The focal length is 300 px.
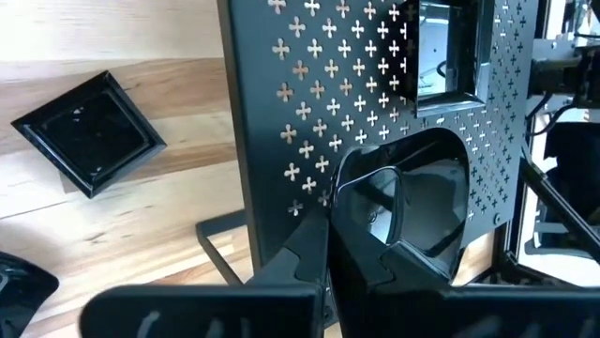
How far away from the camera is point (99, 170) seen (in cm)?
21.4

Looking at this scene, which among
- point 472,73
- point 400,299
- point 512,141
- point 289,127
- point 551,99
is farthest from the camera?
point 551,99

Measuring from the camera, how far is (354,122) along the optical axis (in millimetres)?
142

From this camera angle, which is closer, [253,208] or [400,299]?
[400,299]

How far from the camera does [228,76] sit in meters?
0.11

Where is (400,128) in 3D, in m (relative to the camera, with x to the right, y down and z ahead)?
(0.052, -0.023, 0.159)

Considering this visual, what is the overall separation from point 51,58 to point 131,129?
6.2cm

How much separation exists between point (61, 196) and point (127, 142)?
0.06 m

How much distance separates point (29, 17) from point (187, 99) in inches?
4.00

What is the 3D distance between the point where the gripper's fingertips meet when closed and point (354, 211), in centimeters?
1.7

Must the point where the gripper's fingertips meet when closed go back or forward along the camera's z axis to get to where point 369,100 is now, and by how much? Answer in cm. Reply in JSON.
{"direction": "forward", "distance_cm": 3.5}

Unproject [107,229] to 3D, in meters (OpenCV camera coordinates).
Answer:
(-0.147, 0.044, 0.228)

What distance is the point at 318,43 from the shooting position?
0.403ft

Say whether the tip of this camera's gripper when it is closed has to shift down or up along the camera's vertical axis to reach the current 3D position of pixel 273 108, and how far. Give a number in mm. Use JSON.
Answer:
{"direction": "up", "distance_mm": 44}

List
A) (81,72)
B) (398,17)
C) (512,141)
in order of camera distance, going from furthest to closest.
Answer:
(512,141) → (81,72) → (398,17)

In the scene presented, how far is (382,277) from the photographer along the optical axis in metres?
0.06

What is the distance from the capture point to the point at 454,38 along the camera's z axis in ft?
0.53

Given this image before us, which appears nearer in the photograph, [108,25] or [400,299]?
[400,299]

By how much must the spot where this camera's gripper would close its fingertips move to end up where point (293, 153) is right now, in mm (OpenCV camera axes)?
(-13, -27, 18)

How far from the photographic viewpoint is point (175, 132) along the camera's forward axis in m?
0.24

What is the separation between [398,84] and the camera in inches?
6.01

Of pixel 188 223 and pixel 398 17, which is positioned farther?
pixel 188 223

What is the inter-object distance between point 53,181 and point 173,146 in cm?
8.1

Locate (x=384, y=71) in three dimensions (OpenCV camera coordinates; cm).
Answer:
(4.0, -4.8, 14.6)

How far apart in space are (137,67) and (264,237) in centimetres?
17.3

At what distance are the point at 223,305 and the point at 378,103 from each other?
131 millimetres

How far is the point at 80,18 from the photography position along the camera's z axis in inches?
7.73
